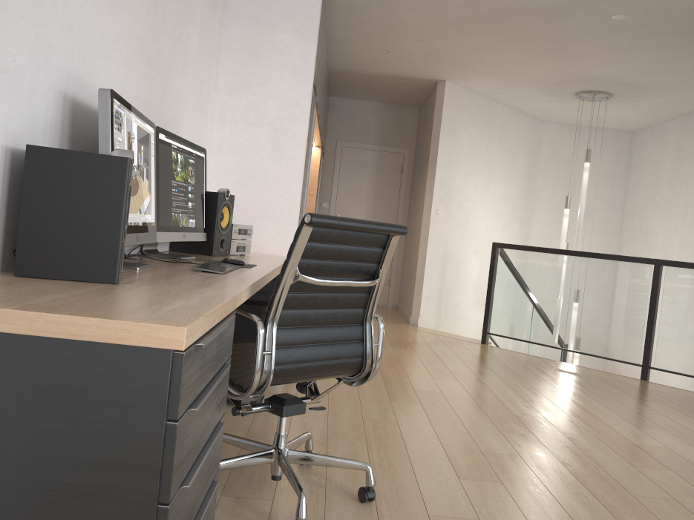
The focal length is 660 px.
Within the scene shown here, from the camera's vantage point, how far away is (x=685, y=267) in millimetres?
5184

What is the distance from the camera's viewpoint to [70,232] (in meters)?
1.66

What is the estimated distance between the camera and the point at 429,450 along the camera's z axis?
3.00 meters

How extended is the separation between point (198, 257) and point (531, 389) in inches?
101

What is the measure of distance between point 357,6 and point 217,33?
4.90ft

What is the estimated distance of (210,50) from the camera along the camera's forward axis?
153 inches

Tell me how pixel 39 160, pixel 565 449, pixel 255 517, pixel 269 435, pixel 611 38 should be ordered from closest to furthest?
pixel 39 160 < pixel 255 517 < pixel 269 435 < pixel 565 449 < pixel 611 38

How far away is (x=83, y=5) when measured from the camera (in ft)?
6.62

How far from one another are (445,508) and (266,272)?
1119 mm

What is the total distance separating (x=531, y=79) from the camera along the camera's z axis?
21.9 ft

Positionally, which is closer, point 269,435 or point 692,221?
point 269,435

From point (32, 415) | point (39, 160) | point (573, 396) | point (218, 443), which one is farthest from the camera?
point (573, 396)

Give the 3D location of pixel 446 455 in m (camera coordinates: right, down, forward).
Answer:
(0.45, 0.88, 2.96)

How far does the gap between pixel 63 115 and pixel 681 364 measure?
16.2ft

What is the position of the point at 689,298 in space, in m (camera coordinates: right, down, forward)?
(2.71, 0.31, 5.18)

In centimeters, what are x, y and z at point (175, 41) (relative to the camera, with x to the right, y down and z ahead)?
(-81, -103, 310)

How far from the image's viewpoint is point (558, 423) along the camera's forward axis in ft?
12.2

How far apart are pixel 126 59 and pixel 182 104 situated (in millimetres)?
915

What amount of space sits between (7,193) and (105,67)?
0.75 metres

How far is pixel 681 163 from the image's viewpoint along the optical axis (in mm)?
7427

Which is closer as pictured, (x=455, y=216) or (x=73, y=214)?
(x=73, y=214)

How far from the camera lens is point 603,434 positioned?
358 centimetres

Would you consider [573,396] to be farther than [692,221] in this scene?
No
